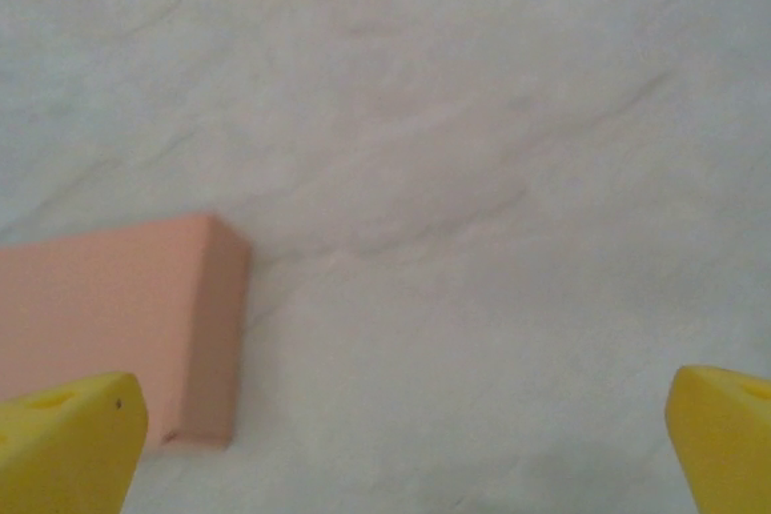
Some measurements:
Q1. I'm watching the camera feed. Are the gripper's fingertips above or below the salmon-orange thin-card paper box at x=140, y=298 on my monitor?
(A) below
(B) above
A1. (A) below

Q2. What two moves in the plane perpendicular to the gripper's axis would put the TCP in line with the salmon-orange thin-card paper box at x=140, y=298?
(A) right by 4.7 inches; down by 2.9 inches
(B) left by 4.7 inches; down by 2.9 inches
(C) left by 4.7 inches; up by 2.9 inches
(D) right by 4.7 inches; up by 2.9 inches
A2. (B) left by 4.7 inches; down by 2.9 inches

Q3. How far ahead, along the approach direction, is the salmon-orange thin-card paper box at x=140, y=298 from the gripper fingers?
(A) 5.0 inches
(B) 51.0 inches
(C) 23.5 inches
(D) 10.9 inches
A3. (A) 5.0 inches

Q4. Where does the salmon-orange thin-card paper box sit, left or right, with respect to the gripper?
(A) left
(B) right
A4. (A) left

